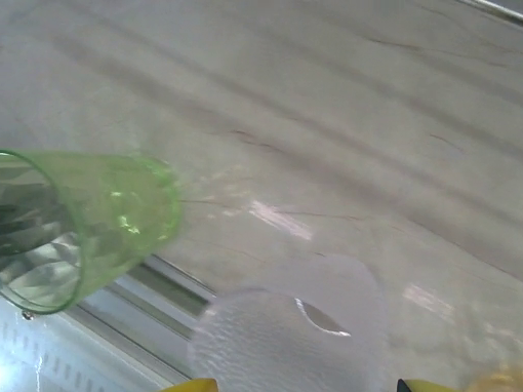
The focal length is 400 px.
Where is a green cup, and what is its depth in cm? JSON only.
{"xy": [84, 210], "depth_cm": 16.4}
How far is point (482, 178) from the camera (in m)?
0.175
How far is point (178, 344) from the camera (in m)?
0.263
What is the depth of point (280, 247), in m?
0.218
